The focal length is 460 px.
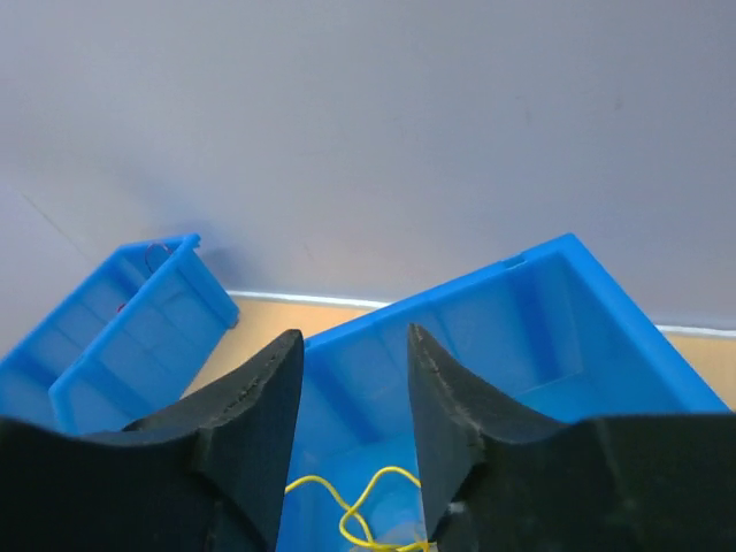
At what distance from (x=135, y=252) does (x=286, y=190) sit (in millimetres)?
258

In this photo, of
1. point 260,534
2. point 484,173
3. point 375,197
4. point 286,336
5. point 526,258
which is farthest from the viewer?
point 375,197

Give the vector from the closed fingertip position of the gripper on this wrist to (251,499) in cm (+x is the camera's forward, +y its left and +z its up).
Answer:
(-6.7, 1.6, -2.1)

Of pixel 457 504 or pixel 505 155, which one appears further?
pixel 505 155

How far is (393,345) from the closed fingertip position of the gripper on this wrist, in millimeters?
131

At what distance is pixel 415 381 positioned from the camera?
0.114 meters

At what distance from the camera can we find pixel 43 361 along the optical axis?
479mm

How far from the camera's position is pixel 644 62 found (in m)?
0.210

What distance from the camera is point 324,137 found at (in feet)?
1.095

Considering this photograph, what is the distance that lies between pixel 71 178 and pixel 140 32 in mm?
321

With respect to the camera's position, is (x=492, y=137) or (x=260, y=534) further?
(x=492, y=137)

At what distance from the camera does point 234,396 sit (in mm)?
90

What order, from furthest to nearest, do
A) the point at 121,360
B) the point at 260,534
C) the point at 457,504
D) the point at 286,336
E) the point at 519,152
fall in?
1. the point at 121,360
2. the point at 519,152
3. the point at 286,336
4. the point at 260,534
5. the point at 457,504

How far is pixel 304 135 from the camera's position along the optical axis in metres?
0.342

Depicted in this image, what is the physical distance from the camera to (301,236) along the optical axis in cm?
44.4

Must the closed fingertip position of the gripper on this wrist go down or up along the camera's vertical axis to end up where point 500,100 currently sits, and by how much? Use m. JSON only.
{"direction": "up", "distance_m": 0.120}

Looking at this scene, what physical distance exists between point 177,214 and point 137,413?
8.77 inches

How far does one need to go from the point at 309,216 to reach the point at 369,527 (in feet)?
0.838

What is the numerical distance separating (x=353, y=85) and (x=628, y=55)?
0.509 ft

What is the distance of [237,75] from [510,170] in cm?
20.4

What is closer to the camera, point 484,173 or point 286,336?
point 286,336

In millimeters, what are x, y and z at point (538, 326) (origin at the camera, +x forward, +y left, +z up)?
(277, -103, -29)

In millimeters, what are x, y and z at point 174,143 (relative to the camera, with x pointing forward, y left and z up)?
(420, 182, 127)

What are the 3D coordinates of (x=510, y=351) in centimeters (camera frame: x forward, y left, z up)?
(28.9, -8.9, -4.6)

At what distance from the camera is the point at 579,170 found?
26.5cm

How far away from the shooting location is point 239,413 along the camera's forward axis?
3.16 inches

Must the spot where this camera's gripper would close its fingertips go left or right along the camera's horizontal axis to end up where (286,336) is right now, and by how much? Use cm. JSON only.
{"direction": "left", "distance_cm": 1.9}
